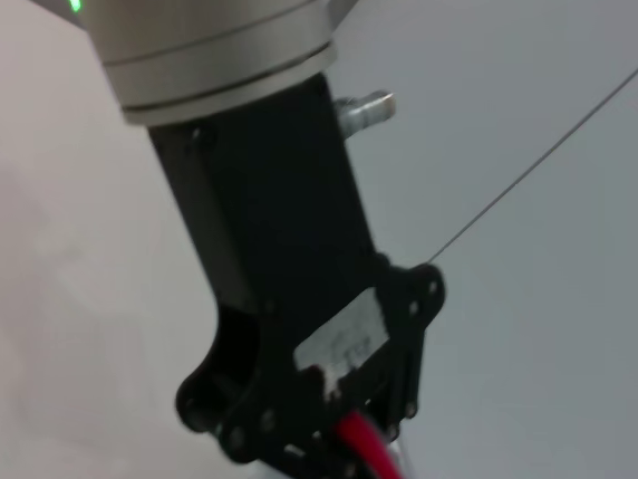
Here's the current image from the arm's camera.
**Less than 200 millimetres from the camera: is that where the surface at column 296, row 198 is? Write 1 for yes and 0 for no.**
1

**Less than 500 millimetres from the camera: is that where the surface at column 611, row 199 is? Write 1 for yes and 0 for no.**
1

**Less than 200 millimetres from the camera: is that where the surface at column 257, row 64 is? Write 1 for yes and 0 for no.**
1

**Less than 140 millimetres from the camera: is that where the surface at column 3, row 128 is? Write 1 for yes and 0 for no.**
0

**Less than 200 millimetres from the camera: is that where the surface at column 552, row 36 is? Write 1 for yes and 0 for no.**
0

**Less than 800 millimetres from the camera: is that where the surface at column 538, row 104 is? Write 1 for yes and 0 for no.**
1

